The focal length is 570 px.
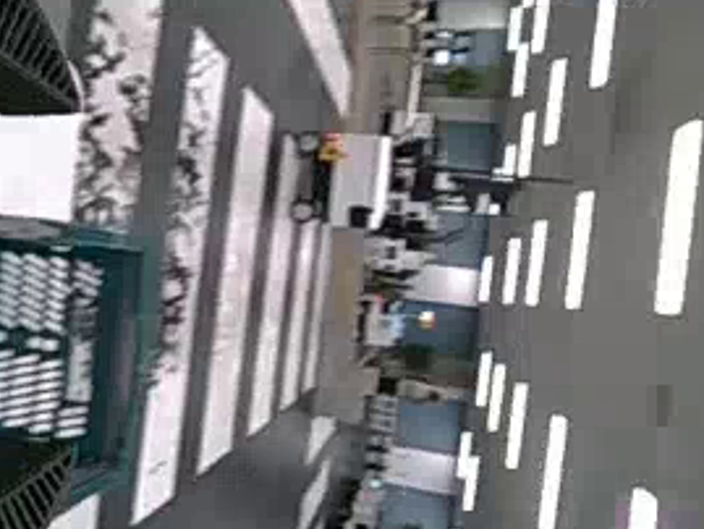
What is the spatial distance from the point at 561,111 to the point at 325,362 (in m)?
4.795

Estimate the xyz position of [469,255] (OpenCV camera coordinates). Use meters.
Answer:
(2.928, -0.223, 14.837)

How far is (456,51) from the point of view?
47.957 feet

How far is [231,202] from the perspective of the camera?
3204 mm

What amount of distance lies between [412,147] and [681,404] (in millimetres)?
6236

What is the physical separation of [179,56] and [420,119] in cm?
732.8

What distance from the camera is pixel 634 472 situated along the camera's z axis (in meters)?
4.110

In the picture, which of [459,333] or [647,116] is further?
[459,333]

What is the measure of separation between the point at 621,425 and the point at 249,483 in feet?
9.372

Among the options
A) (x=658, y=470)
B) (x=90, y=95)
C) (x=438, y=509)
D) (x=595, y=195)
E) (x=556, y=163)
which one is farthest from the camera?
(x=438, y=509)

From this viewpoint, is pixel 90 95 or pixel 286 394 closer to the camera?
pixel 90 95

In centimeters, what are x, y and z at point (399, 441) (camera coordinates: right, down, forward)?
(115.4, 450.9, 1454.7)

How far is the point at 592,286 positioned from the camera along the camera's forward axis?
5.758 m

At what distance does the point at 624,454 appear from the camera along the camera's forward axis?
436.8 cm

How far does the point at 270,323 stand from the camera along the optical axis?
4.358m

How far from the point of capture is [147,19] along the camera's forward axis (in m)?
2.081

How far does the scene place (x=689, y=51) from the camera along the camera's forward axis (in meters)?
4.244

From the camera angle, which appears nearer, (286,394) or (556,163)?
(286,394)

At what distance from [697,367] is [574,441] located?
2425 mm

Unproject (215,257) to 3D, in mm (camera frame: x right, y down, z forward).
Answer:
(-750, -35, 3052)

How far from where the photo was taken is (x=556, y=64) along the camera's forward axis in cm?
894.2

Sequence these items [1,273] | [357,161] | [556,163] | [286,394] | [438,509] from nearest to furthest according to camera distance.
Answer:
1. [1,273]
2. [357,161]
3. [286,394]
4. [556,163]
5. [438,509]

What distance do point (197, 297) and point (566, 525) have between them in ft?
14.633
